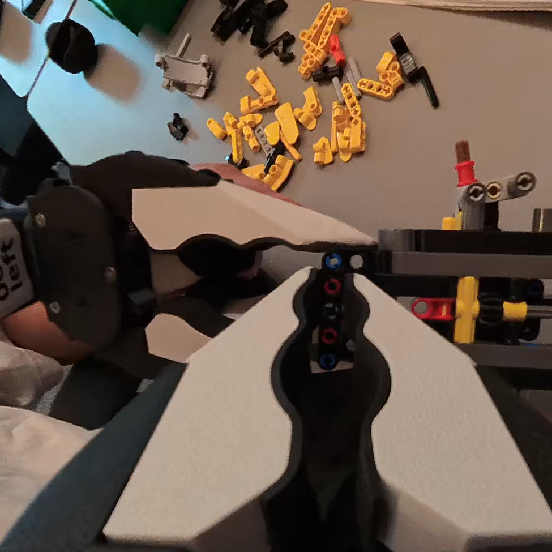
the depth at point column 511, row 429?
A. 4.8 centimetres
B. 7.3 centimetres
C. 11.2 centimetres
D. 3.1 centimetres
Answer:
B. 7.3 centimetres
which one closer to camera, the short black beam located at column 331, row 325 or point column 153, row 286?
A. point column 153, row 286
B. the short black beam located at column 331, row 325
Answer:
B. the short black beam located at column 331, row 325
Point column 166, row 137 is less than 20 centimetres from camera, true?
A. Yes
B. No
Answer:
B. No
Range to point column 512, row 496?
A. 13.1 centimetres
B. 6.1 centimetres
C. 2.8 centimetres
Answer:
B. 6.1 centimetres
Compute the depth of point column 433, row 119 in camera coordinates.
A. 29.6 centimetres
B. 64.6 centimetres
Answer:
A. 29.6 centimetres
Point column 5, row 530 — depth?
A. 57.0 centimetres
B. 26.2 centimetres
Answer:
B. 26.2 centimetres
